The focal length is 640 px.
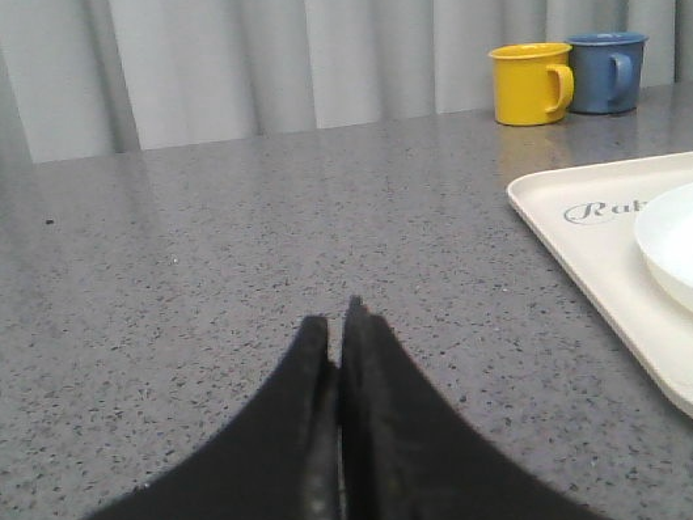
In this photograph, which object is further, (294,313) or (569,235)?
(569,235)

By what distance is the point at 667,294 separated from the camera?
30.4cm

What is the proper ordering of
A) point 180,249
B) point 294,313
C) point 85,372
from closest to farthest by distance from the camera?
point 85,372 → point 294,313 → point 180,249

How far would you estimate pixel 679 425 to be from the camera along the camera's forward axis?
23.0cm

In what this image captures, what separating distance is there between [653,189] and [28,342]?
388 millimetres

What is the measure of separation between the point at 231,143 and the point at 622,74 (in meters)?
0.403

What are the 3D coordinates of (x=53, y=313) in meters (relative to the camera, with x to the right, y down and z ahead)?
(-0.167, 0.030, 0.371)

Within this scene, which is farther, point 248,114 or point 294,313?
point 248,114

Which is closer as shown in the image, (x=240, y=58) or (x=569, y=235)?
(x=569, y=235)

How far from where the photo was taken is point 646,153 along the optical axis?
1.634 feet

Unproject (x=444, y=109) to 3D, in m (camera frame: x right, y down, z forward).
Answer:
(0.110, -0.168, 0.708)

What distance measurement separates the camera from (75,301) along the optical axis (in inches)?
15.04

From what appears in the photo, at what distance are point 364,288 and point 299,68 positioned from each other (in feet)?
1.345

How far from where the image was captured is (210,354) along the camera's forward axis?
12.20 inches

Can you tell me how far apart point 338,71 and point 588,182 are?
33.4 centimetres

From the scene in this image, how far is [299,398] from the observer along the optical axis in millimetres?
88

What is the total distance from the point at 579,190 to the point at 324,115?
13.50 inches

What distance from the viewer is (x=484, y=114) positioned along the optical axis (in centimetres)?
68.8

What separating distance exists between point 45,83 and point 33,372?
0.459 metres

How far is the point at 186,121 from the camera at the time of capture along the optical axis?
0.701 metres

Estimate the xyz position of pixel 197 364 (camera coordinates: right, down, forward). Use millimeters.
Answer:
(-69, 48, 303)

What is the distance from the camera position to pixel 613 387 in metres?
0.252

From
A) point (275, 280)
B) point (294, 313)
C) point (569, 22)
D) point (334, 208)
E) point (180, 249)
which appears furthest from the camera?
point (569, 22)
